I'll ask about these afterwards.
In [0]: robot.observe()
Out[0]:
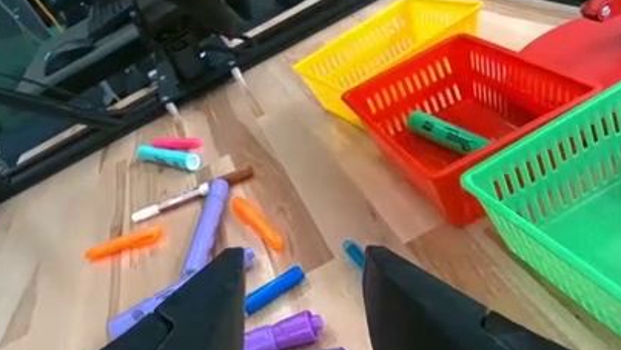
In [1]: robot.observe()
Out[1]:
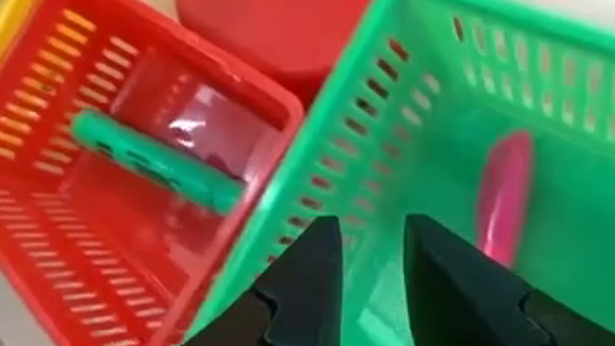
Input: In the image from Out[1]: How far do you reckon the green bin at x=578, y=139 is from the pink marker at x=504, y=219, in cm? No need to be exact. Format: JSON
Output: {"result_cm": 4}
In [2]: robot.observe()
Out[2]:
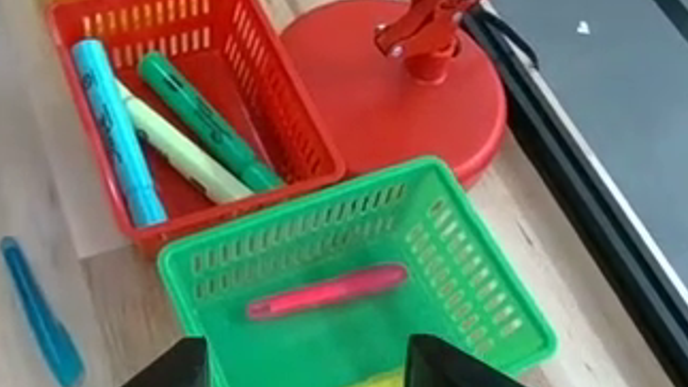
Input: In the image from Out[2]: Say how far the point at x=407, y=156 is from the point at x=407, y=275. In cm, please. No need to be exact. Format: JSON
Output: {"result_cm": 7}
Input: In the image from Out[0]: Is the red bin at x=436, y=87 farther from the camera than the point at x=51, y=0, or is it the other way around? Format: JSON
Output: {"result": "point at x=51, y=0"}
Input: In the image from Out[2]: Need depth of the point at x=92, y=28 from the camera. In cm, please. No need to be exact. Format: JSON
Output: {"result_cm": 38}
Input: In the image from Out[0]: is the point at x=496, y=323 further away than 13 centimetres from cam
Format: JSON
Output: {"result": false}
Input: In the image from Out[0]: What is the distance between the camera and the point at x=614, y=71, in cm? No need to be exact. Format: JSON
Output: {"result_cm": 35}
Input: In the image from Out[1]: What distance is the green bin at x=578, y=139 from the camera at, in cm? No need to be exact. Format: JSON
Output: {"result_cm": 18}
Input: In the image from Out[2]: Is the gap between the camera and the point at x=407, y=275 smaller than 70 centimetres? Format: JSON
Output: {"result": true}
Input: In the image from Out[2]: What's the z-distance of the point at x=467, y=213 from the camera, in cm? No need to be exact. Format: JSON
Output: {"result_cm": 34}
